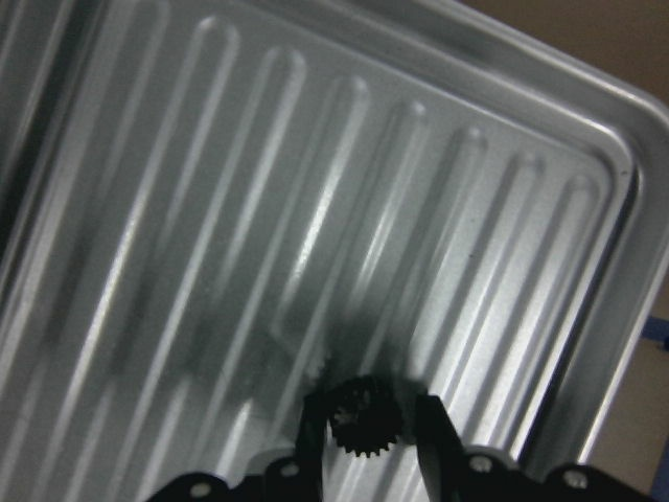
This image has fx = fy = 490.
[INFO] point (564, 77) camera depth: 14 cm
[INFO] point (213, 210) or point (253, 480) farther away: point (213, 210)
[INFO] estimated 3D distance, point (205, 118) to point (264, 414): 9 cm
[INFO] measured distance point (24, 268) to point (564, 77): 17 cm
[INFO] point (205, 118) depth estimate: 14 cm
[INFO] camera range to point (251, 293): 15 cm
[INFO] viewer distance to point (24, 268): 14 cm
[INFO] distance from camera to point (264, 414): 15 cm
